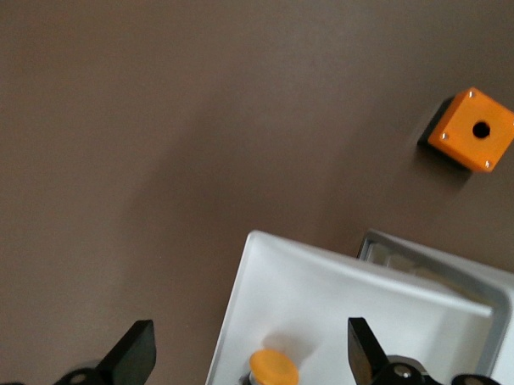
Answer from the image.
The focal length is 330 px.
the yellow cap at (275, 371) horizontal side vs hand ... right
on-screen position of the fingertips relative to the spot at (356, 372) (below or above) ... above
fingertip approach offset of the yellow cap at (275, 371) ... 3 in
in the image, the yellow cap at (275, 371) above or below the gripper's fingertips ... below
